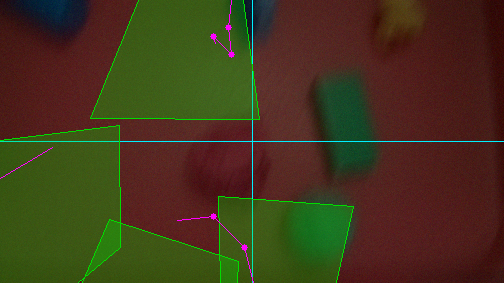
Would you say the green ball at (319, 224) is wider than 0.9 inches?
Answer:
yes
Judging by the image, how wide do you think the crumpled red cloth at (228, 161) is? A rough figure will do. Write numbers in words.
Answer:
two inches
